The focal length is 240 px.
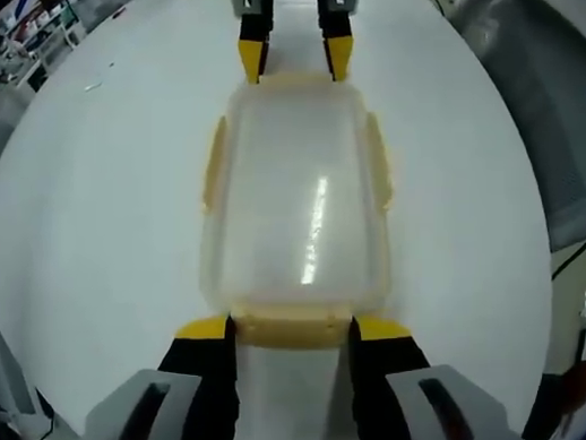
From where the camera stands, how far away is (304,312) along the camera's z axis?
11.6 centimetres

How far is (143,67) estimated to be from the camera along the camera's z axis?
0.778ft

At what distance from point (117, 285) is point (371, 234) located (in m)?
0.186

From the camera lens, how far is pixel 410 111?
0.175 metres

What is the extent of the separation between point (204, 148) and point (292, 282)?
121 mm

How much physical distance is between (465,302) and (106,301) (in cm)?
25.9

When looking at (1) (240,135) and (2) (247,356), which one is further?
(1) (240,135)

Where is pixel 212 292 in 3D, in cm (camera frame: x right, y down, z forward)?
(-4.9, 4.5, 13.7)

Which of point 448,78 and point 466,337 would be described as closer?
point 466,337

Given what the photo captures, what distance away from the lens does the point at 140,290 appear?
0.459 ft

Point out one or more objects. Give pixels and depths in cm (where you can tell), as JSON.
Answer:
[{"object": "round white table", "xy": [96, 183], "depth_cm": 17.4}, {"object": "clear plastic container", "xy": [296, 199]}, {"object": "grey mesh chair", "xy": [560, 69]}]

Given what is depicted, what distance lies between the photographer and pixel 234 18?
26.0 centimetres

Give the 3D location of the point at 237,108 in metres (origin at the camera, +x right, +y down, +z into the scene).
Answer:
(-0.048, -0.094, 0.184)

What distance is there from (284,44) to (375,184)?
0.644ft

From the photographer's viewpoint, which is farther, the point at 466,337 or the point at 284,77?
the point at 284,77

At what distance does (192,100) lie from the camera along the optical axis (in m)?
0.196

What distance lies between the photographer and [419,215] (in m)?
0.145

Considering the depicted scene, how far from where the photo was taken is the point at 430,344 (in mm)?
117
